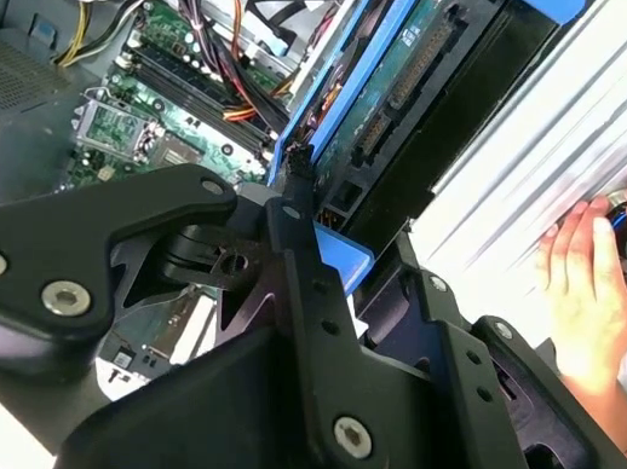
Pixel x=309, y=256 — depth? 3.8 inches
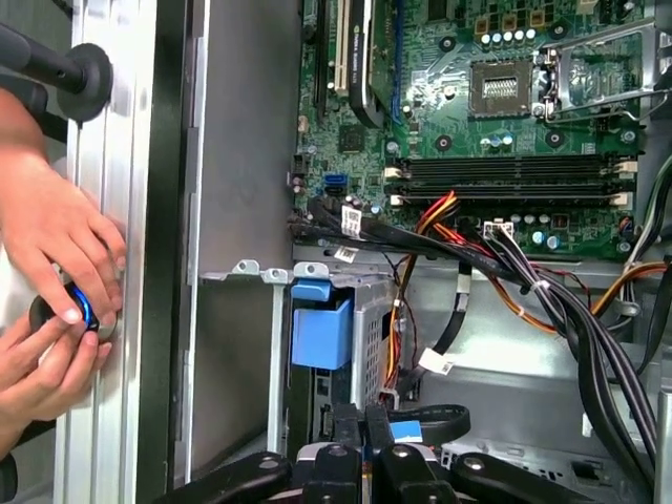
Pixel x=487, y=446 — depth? 12.2 inches
